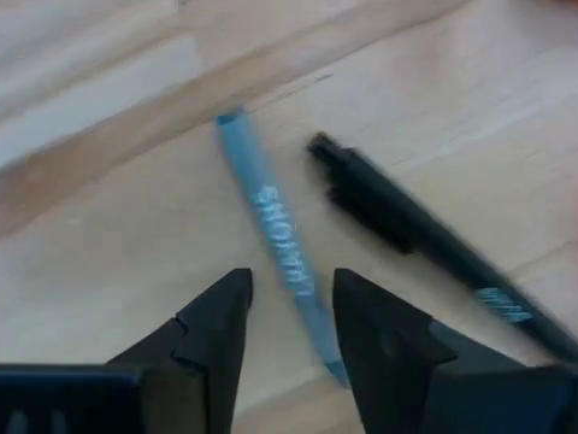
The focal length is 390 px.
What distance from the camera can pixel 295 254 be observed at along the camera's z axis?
99mm

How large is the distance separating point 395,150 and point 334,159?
0.016 meters

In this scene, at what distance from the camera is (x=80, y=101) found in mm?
82

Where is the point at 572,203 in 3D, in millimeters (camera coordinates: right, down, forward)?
(76, -4, 111)

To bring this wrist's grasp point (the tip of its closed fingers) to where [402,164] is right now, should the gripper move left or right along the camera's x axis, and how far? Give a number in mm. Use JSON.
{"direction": "right", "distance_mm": 26}

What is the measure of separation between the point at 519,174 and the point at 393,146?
0.036 m

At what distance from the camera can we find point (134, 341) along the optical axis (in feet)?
0.330

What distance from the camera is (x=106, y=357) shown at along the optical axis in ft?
0.330

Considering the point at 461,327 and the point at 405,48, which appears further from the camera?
the point at 461,327

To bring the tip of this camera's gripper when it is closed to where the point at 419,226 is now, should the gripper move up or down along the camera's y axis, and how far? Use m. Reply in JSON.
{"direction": "up", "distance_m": 0.018}

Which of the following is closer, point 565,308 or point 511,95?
point 511,95

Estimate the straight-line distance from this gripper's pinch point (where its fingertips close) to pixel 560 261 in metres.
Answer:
0.076

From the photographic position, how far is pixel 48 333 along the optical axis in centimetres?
9.6

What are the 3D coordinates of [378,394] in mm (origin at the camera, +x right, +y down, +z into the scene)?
(18, 35, 78)

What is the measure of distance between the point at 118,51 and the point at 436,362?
3.33 inches

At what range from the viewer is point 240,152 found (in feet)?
0.294

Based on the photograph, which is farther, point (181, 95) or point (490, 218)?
point (490, 218)

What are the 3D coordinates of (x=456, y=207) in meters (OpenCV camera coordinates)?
(0.044, -0.002, 0.105)

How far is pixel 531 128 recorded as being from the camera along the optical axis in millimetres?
102

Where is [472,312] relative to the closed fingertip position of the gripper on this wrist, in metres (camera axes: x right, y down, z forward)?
(0.051, 0.008, 0.006)

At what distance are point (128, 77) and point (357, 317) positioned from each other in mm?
73

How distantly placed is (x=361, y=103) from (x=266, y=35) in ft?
0.087

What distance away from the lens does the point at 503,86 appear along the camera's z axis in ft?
0.320

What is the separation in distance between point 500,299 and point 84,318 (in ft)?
0.362

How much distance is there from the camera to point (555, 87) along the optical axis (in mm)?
100
